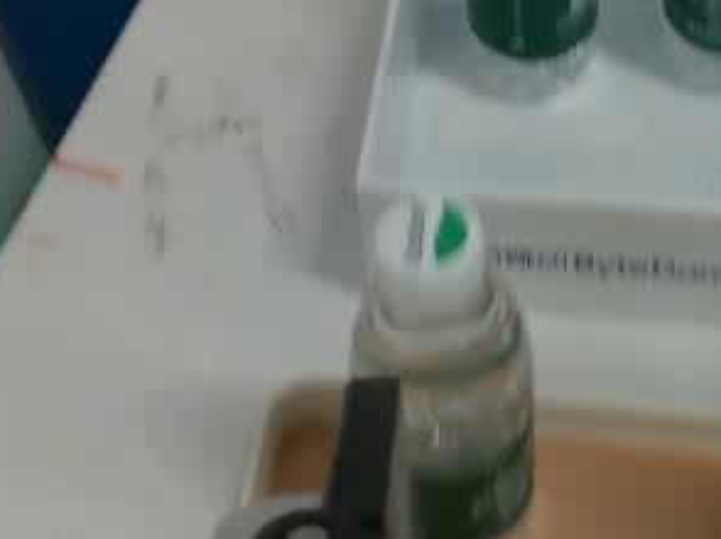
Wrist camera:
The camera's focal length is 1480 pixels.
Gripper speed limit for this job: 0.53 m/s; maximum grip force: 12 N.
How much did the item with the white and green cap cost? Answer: Can't tell from the photo.
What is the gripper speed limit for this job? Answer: 0.53 m/s
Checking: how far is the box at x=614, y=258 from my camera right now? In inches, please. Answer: 23.5
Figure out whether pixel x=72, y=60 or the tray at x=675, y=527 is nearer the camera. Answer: tray at x=675, y=527
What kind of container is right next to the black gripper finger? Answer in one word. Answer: Bottle
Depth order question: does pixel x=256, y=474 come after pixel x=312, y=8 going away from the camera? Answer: no
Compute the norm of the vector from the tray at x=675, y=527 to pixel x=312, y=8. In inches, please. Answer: 12.6
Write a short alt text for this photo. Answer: A blurry view of a clear bottle with a white and green cap beside a black gripper finger, in front of a white box with printed lettering.
